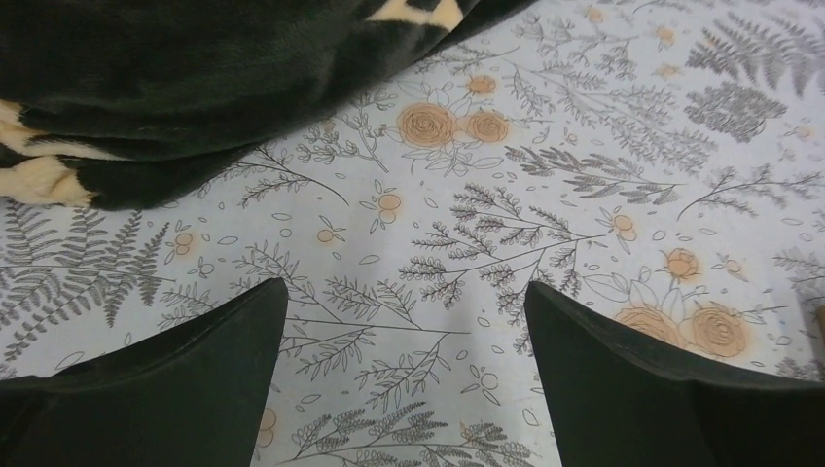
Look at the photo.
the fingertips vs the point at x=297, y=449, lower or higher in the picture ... higher
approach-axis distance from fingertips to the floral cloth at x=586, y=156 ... 13.3 cm
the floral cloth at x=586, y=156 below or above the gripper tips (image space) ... above
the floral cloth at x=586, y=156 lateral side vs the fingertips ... right
